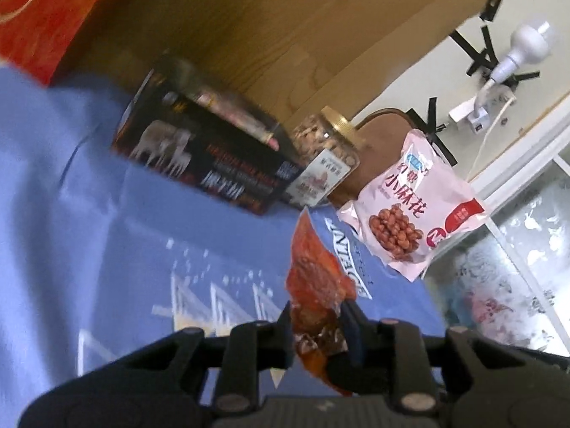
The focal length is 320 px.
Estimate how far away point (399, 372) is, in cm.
6.9
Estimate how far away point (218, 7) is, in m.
0.308
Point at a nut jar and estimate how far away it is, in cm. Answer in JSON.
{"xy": [328, 144], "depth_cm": 43.0}
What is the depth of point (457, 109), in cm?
54.2
